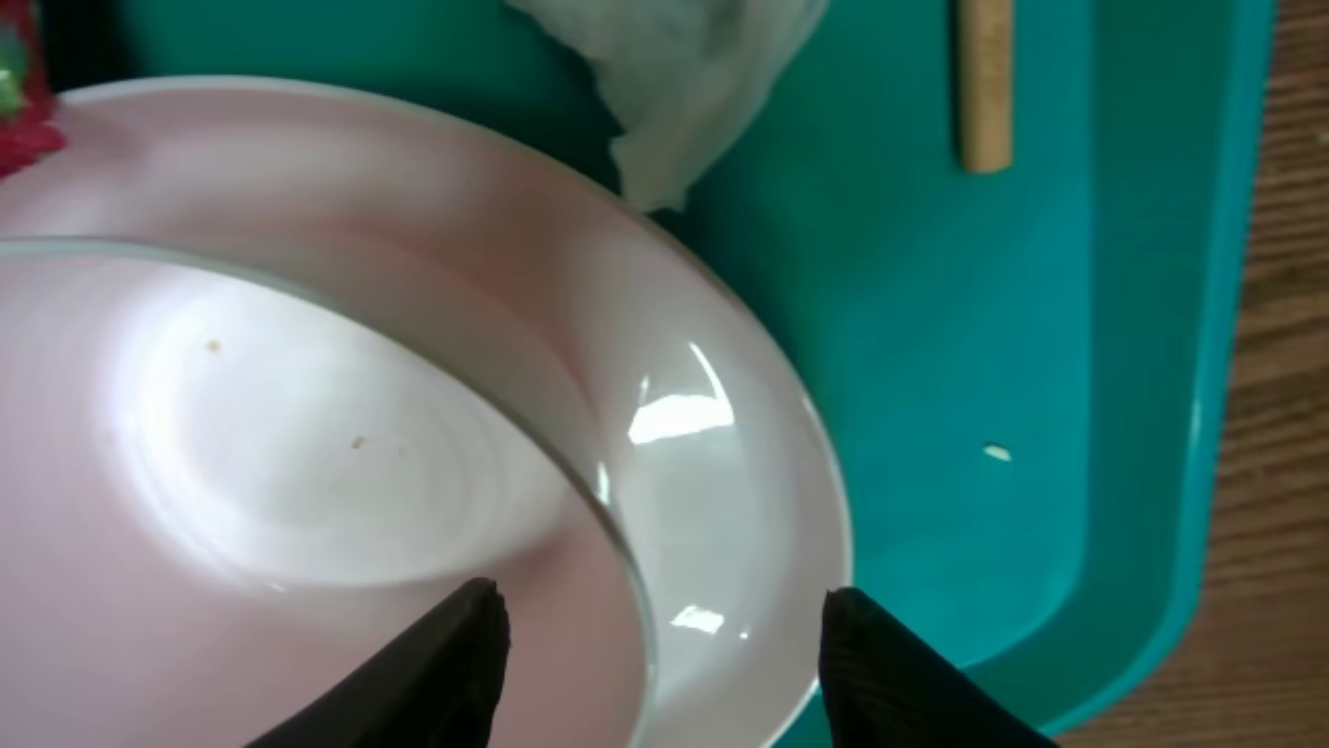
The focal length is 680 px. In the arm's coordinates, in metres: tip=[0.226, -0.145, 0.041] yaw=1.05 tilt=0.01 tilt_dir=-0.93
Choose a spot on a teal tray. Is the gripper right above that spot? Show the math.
Teal tray: at (999, 310)
Spot straight below the gripper: (662, 483)
Offset right in the picture ≈ 0.061 m
Offset up in the picture ≈ 0.029 m
Picture right, in the arm's axes = (cos(yaw), sin(yaw)) = (cos(1.05), sin(1.05)) = (0.498, 0.867)
Picture up, in the arm's axes = (-sin(yaw), cos(yaw)) = (-0.867, 0.498)
Move = offset right × picture right + offset up × picture up = 0.061 × (0.498, 0.867) + 0.029 × (-0.867, 0.498) = (0.005, 0.067) m
New position = tip + move = (0.226, -0.145) + (0.005, 0.067) = (0.231, -0.078) m
Length of the move = √(0.005² + 0.067²) = 0.067 m
Lined up (within 0.02 m)? 0.067 ≥ 0.02, so no
